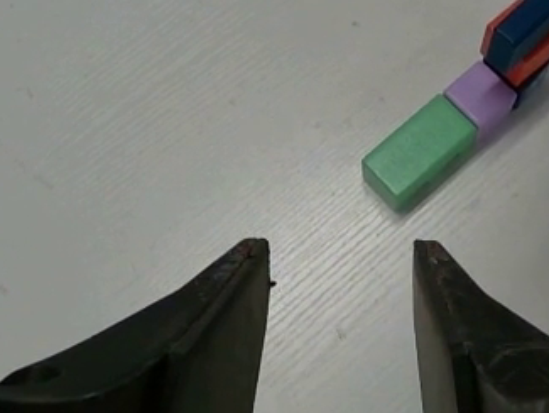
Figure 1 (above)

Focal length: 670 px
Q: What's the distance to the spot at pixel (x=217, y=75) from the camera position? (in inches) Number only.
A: 16.2
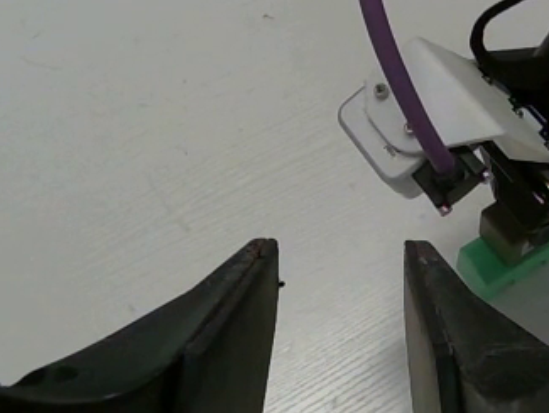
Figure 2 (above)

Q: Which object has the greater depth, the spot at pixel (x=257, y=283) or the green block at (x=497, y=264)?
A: green block at (x=497, y=264)
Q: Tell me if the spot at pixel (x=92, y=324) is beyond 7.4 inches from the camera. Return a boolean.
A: True
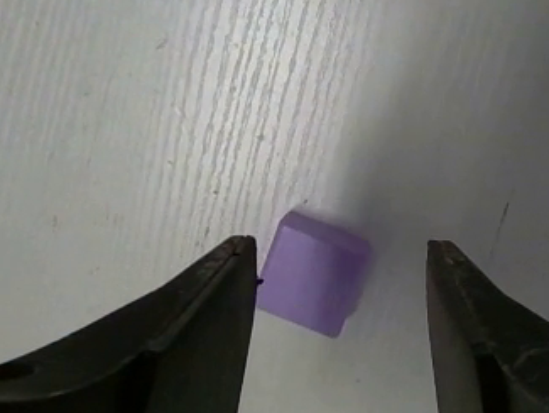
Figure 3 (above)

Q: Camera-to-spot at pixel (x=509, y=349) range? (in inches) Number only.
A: 3.2
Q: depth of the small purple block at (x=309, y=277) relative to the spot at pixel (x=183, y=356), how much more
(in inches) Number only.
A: 4.2
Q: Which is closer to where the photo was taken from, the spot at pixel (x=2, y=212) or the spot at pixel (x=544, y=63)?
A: spot at pixel (x=544, y=63)
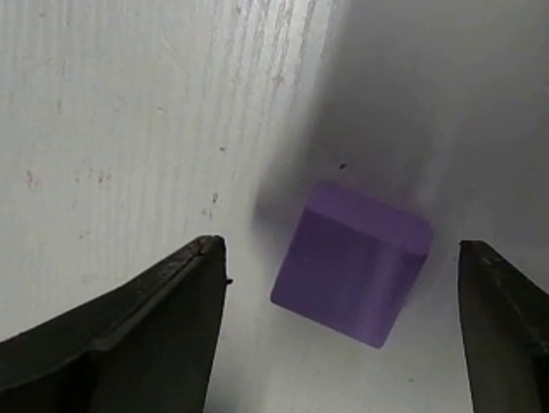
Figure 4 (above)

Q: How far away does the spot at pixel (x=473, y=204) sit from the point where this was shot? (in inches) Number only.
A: 5.8
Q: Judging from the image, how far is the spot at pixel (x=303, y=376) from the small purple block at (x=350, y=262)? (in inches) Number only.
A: 2.1
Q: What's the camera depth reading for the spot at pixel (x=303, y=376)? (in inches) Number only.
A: 7.4
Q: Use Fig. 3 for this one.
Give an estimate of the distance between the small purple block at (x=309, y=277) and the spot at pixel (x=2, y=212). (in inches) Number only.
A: 4.3
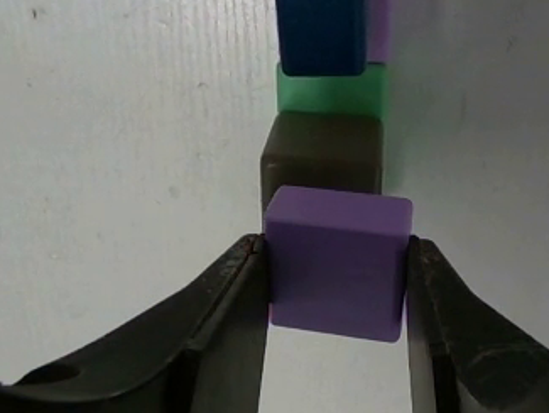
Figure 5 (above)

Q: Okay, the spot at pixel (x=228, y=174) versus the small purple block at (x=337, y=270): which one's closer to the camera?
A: small purple block at (x=337, y=270)
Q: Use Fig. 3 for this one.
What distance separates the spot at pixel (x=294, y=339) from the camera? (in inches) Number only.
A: 9.0
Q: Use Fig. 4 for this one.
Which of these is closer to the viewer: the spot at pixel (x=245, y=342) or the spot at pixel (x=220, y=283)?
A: spot at pixel (x=220, y=283)
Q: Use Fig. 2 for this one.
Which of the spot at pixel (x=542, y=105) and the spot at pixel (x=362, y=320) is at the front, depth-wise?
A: spot at pixel (x=542, y=105)
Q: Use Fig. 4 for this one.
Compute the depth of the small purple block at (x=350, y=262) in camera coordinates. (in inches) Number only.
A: 5.8
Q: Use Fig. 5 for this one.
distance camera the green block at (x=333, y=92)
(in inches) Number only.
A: 7.0
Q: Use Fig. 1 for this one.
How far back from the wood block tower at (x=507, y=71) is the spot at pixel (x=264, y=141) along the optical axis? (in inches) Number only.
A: 3.1
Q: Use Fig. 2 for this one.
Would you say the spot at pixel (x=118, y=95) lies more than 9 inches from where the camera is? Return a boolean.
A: True
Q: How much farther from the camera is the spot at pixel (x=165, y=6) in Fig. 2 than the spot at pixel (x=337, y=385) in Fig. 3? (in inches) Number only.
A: 13.6
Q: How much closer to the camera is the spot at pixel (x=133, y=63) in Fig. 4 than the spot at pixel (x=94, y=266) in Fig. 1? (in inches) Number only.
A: 9.2
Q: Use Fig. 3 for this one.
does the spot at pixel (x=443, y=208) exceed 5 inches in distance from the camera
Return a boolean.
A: True
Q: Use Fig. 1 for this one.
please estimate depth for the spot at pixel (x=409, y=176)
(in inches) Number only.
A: 13.6
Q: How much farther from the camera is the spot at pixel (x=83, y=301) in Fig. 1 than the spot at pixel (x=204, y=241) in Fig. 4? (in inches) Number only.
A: 9.6
